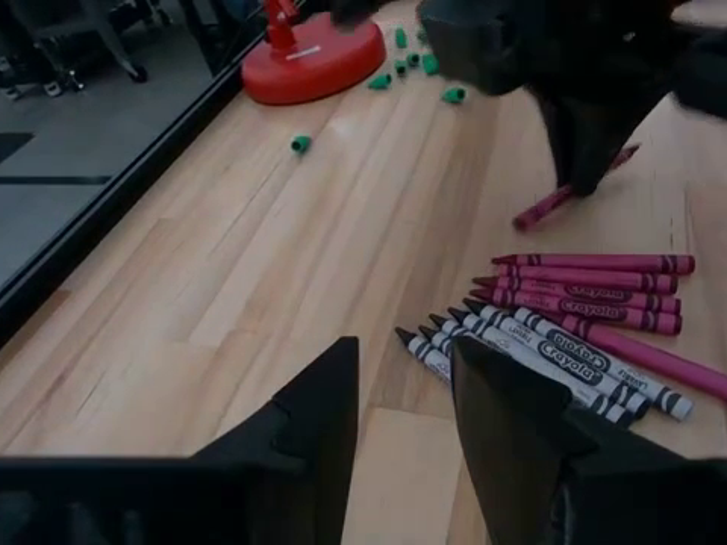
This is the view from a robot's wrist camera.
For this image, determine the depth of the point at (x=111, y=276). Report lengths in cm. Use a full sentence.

From the viewpoint of this photo, the point at (x=111, y=276) is 33.6 cm away.

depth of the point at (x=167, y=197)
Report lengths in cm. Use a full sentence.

The range from the camera to the point at (x=167, y=197) is 39.5 cm.

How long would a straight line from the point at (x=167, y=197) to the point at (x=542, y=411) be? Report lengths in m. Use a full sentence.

Taking depth into account, the point at (x=167, y=197) and the point at (x=542, y=411) are 0.381 m apart.

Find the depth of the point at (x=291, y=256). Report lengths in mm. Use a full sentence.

The distance between the lens and the point at (x=291, y=256) is 305 mm.

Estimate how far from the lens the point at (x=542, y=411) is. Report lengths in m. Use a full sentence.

Seen from the camera, the point at (x=542, y=411) lies at a depth of 0.071 m.

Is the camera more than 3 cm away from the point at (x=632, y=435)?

yes

